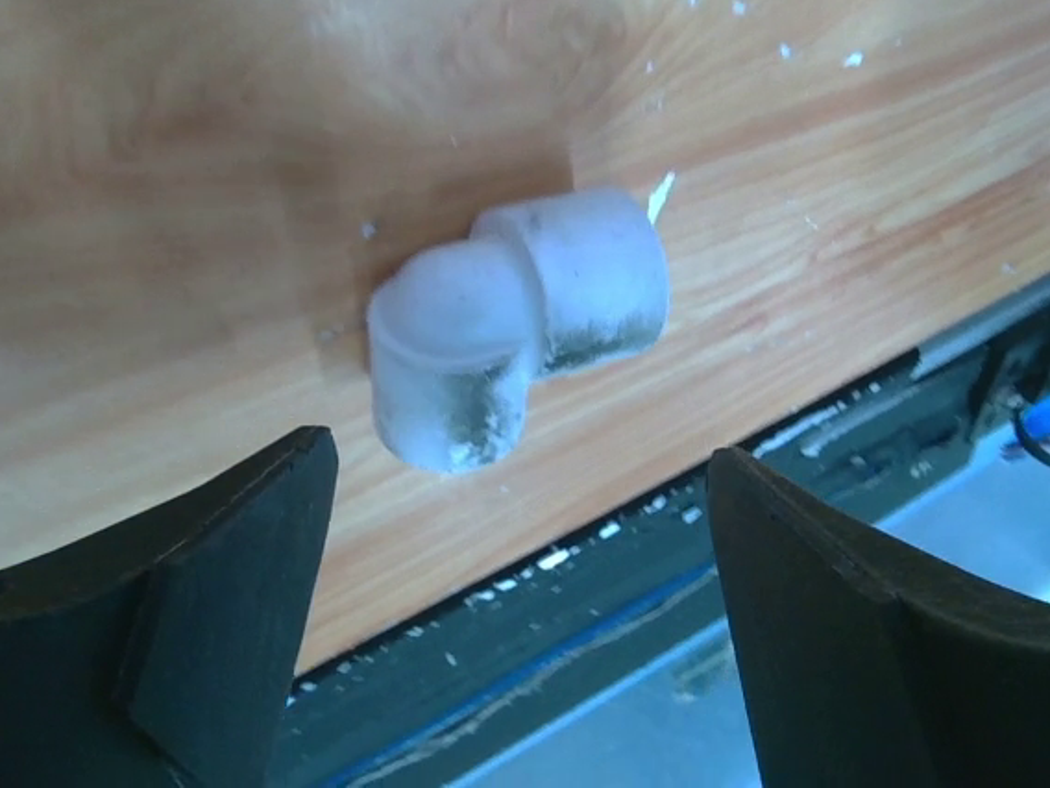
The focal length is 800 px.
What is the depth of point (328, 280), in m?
0.165
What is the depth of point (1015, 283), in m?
0.335
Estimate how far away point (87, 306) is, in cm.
14.2
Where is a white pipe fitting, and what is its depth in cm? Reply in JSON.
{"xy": [518, 320], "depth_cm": 15.4}
